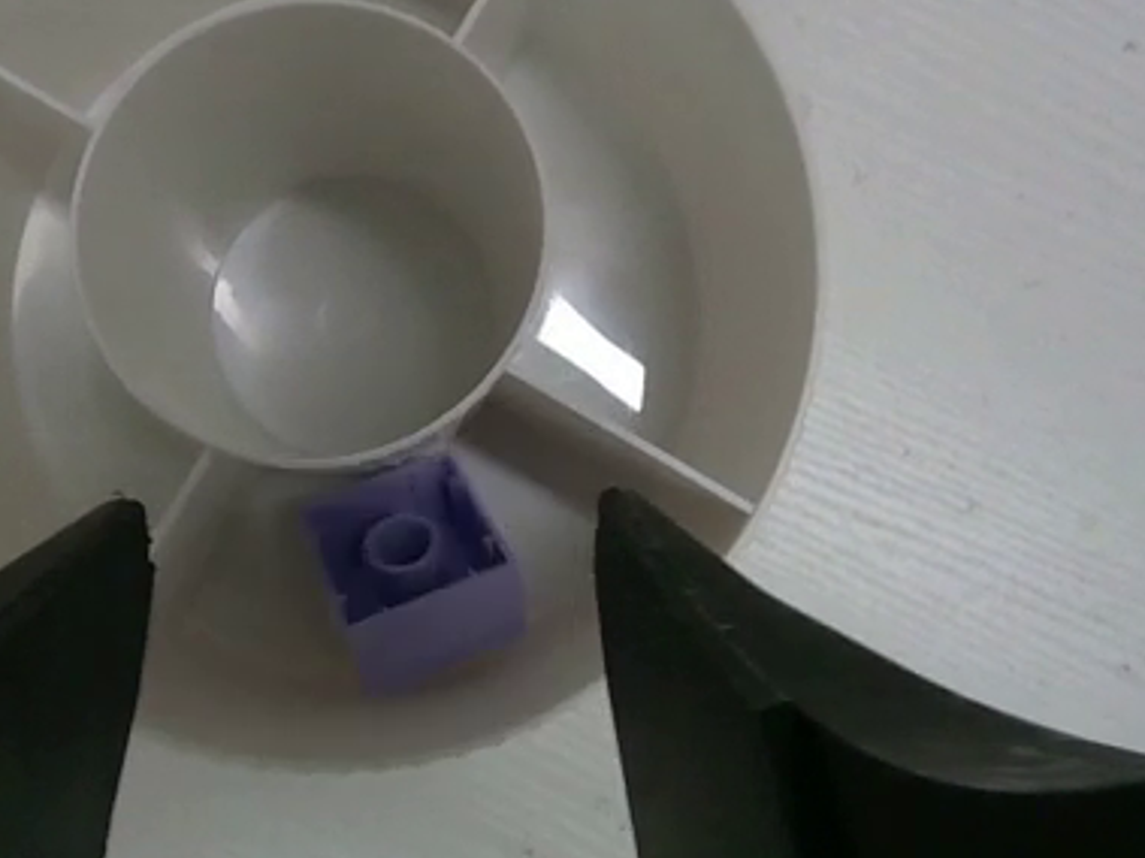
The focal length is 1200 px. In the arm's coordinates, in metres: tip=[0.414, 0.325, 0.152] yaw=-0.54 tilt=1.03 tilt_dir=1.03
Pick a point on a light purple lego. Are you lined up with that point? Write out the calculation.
Light purple lego: at (457, 599)
Going straight down, the gripper lands at: (385, 531)
Gap right in the picture ≈ 0.012 m
Gap up in the picture ≈ -0.012 m
Picture right, in the arm's axes = (cos(yaw), sin(yaw)) = (cos(-0.54), sin(-0.54)) = (0.858, -0.514)
Picture up, in the arm's axes = (-sin(yaw), cos(yaw)) = (0.514, 0.858)
Move = gap right × picture right + gap up × picture up = 0.012 × (0.858, -0.514) + (-0.012) × (0.514, 0.858) = (0.004, -0.016) m
New position = tip + move = (0.414, 0.325) + (0.004, -0.016) = (0.418, 0.309) m
Distance to move = √(0.004² + (-0.016)²) = 0.016 m
Lined up (within 0.02 m)? 0.016 < 0.02, so yes
